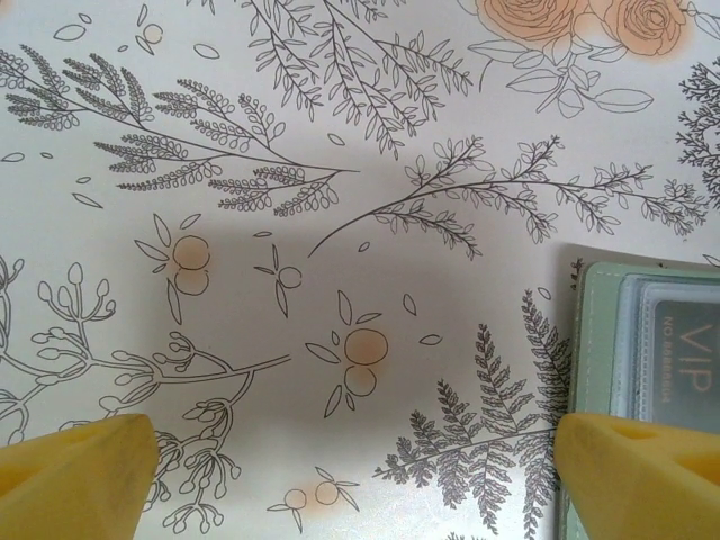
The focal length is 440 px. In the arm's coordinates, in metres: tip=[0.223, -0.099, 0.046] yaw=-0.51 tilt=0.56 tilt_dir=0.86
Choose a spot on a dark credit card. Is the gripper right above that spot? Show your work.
Dark credit card: pixel (686, 376)
Going straight down, the gripper lands at: (356, 399)
Gap right in the picture ≈ 0.097 m
Gap up in the picture ≈ 0.005 m
Picture right, in the arm's axes = (cos(yaw), sin(yaw)) = (cos(-0.51), sin(-0.51)) = (0.873, -0.488)
Picture up, in the arm's axes = (-sin(yaw), cos(yaw)) = (0.488, 0.873)
Move = gap right * picture right + gap up * picture up = 0.097 * (0.873, -0.488) + 0.005 * (0.488, 0.873) = (0.087, -0.043) m
Goal = tip + move = (0.223, -0.099) + (0.087, -0.043) = (0.310, -0.142) m
Length of the move = sqrt(0.087^2 + (-0.043)^2) = 0.097 m
Lined up (within 0.02 m)? 0.097 >= 0.02, so no
